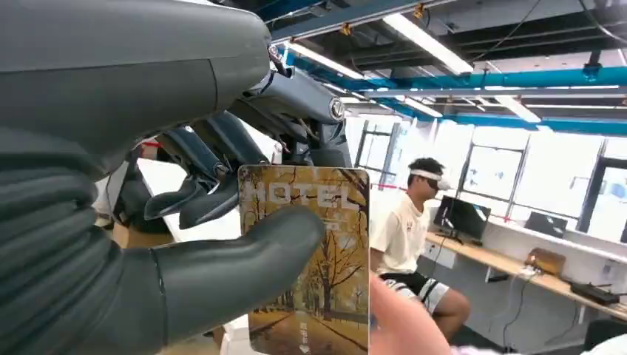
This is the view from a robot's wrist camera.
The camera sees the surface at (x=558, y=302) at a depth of 209.2 cm.
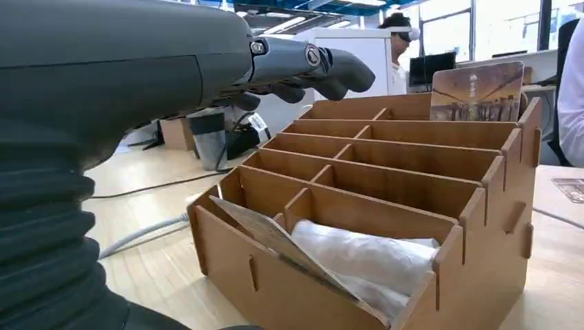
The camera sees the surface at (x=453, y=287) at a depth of 12.7 cm.
